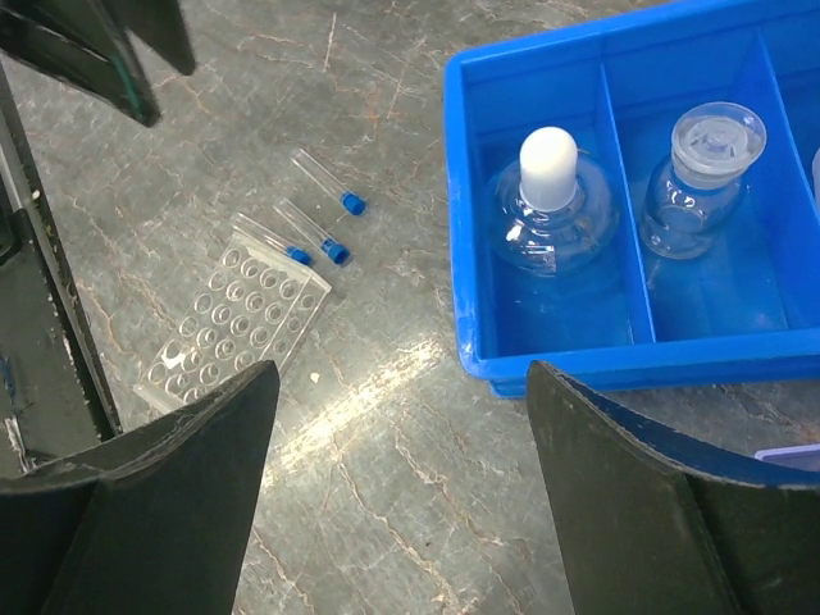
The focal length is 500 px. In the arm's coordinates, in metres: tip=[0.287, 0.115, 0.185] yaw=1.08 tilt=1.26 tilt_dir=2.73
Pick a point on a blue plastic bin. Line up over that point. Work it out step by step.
Blue plastic bin: pixel (613, 80)
Going straight down, the gripper lands at: (473, 444)
Gap right in the image: about 0.105 m
Gap up in the image: about 0.207 m
Image right, in the arm's axes = (cos(yaw), sin(yaw)) = (cos(1.08), sin(1.08)) = (0.471, 0.882)
Image up, in the arm's axes = (-sin(yaw), cos(yaw)) = (-0.882, 0.471)
Move = gap right * image right + gap up * image up = 0.105 * (0.471, 0.882) + 0.207 * (-0.882, 0.471) = (-0.133, 0.190) m
Goal = tip + move = (0.287, 0.115) + (-0.133, 0.190) = (0.154, 0.305) m
Distance to move = sqrt((-0.133)^2 + 0.190^2) = 0.232 m
Lined up to begin with (within 0.02 m)? 0.232 >= 0.02, so no
